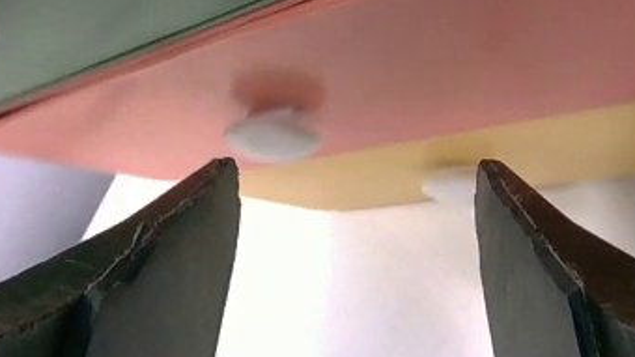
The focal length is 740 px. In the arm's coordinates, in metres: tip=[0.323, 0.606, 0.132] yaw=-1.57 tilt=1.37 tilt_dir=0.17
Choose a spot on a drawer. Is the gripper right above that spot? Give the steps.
Drawer: at (570, 19)
Where the gripper would land: (591, 257)
Error right in the picture ≈ 0.056 m (measured parallel to the ground, though from here the point appears left of the landing spot)
Error up in the picture ≈ 0.010 m
Picture right, in the arm's axes = (cos(yaw), sin(yaw)) = (cos(-1.57), sin(-1.57)) = (0.001, -1.000)
Picture up, in the arm's axes = (-sin(yaw), cos(yaw)) = (1.000, 0.001)
Move = error right × picture right + error up × picture up = 0.056 × (0.001, -1.000) + 0.010 × (1.000, 0.001) = (0.010, -0.056) m
Target = tip + move = (0.323, 0.606) + (0.010, -0.056) = (0.333, 0.550) m
Length of the move = √(0.010² + (-0.056)²) = 0.057 m
Lined up (within 0.02 m)? 0.057 ≥ 0.02, so no
